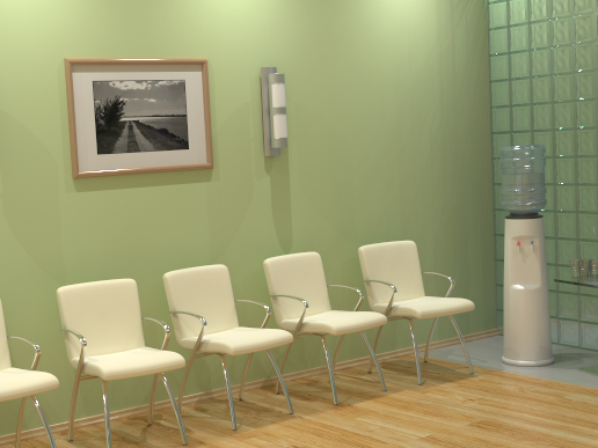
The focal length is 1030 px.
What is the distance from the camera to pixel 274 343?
5.99m

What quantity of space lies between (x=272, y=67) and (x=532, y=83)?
2176 millimetres

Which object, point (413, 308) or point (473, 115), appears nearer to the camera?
point (413, 308)

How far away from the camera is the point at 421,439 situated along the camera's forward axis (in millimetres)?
5552

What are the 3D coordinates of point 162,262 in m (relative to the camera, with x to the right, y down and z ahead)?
(-0.85, 0.24, 6.35)

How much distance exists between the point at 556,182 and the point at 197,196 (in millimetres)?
2824

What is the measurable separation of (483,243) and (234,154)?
2.49m

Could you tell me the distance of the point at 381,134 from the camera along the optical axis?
7.50 meters

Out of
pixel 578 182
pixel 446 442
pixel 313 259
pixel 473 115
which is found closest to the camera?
pixel 446 442

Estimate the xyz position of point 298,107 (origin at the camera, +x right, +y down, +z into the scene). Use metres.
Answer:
(-0.01, -0.79, 7.00)

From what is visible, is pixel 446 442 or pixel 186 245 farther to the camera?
pixel 186 245

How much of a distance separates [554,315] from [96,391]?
11.8ft

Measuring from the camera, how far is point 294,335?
649 cm

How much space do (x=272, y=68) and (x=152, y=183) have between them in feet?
3.87

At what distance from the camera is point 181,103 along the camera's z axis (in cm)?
640

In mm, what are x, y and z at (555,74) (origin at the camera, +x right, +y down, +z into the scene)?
(1850, -1082, 7684)

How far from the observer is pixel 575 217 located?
764 cm

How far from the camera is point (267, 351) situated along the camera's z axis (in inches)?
243

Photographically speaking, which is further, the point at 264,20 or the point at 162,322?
the point at 264,20

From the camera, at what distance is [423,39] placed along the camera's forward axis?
7.73 m

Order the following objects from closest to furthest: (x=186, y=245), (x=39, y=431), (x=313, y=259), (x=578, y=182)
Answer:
(x=39, y=431)
(x=186, y=245)
(x=313, y=259)
(x=578, y=182)

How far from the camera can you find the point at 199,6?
6.47 metres

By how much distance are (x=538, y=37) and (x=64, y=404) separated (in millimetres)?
4376
